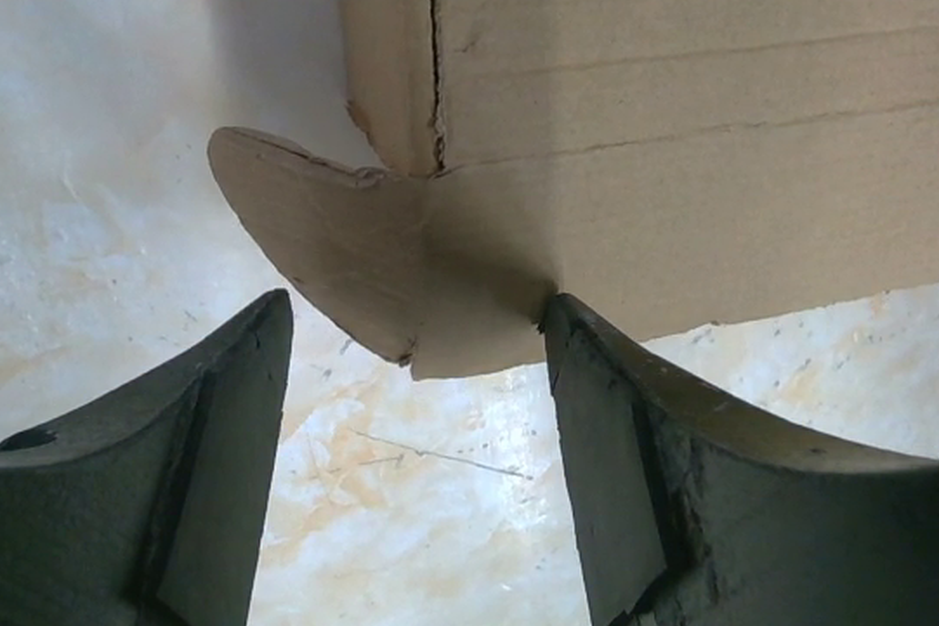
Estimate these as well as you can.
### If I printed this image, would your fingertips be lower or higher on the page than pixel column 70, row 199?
lower

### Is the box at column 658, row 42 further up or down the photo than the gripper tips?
up

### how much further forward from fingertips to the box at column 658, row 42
0.03 metres

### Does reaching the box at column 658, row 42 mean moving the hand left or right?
right

